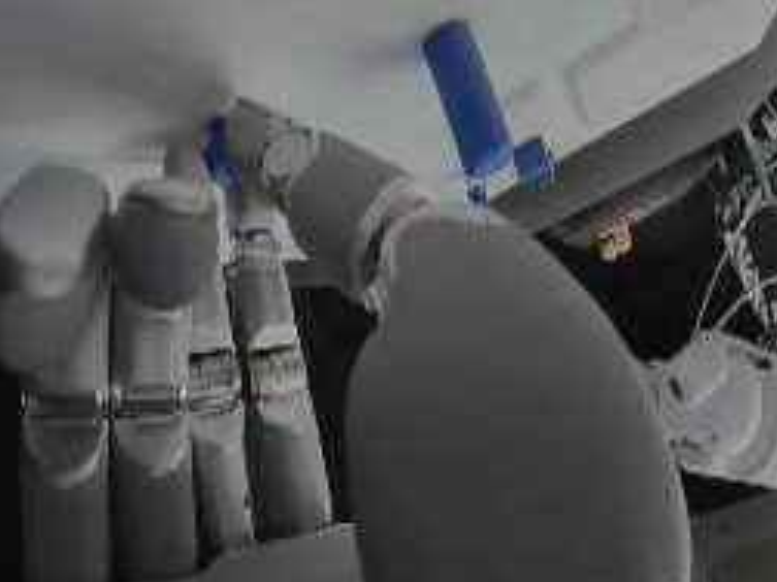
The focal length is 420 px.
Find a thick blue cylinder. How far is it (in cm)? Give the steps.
Position in the image: (456, 66)
Opposite edges: (442, 23), (494, 172)
Size in the image = √((494 − 442)² + (172 − 23)²) = 158 px
Physical size ≈ 4.1 cm
Depth = focal length × physical size / size in the image = 420 × 4.1 / 158 = 10.9 cm
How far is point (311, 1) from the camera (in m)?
0.100
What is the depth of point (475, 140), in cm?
11.2
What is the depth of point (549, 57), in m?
0.166
